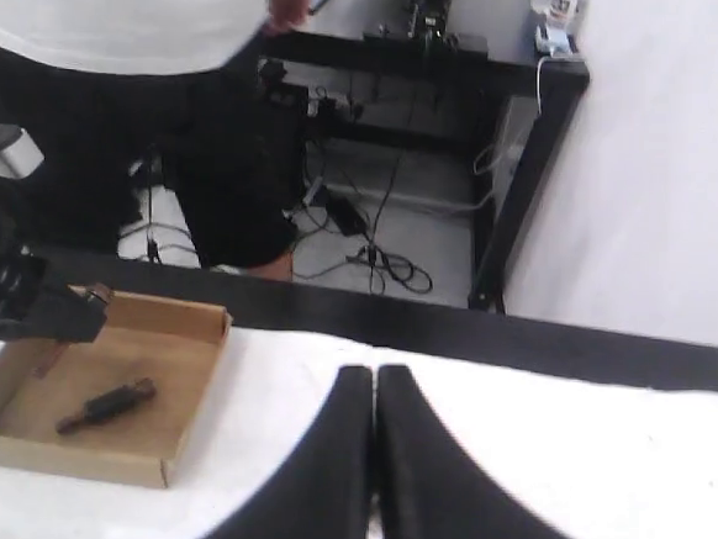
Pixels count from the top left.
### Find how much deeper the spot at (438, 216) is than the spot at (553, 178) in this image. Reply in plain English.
Roughly 2.5 feet.

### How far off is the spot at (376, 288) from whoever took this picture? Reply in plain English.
Roughly 5.5 feet from the viewpoint.

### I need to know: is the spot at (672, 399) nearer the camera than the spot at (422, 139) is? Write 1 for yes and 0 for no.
1

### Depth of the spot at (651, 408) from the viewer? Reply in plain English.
The camera is 1.8 feet from the spot at (651, 408).

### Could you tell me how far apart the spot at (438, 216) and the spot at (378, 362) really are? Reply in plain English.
roughly 4.7 feet

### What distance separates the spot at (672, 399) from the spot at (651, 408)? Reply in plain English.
I'd say 0.1 feet.

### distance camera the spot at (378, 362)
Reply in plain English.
About 1.9 feet.

